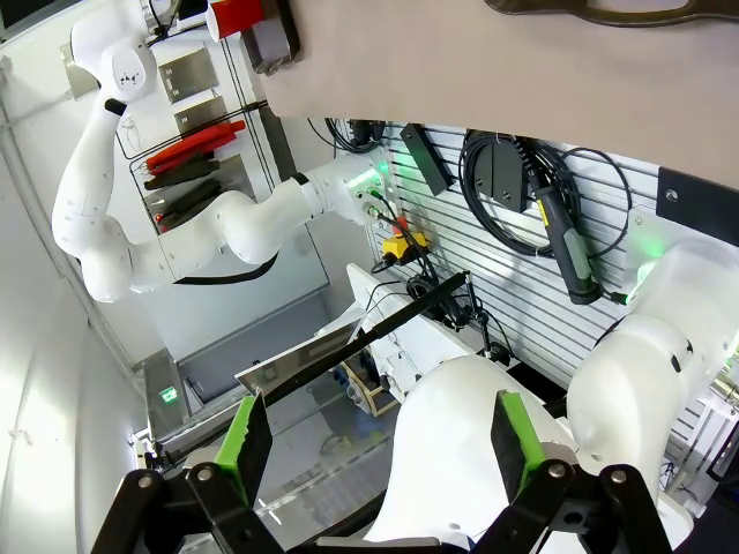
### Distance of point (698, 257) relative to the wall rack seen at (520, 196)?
300 mm

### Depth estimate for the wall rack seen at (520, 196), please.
611 mm

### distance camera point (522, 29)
312 mm

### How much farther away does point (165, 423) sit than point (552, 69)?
3291 mm

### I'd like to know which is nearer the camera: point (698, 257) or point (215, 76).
point (698, 257)

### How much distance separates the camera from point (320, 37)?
625 mm

